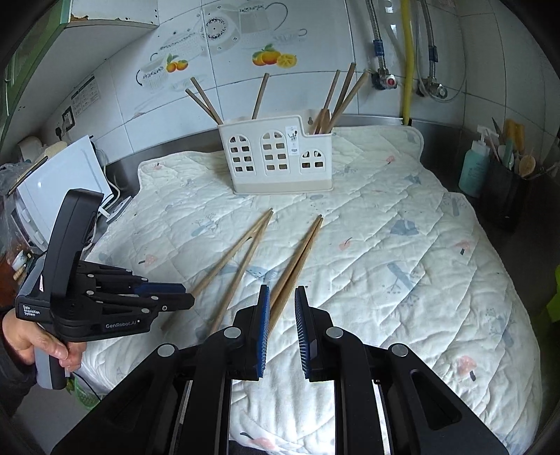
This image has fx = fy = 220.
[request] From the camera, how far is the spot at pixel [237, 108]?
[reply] 0.450 metres
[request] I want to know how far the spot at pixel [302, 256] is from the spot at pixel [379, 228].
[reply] 0.120 metres
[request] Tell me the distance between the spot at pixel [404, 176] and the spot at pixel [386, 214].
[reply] 0.163 metres
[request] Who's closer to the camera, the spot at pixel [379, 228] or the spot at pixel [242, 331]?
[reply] the spot at pixel [242, 331]
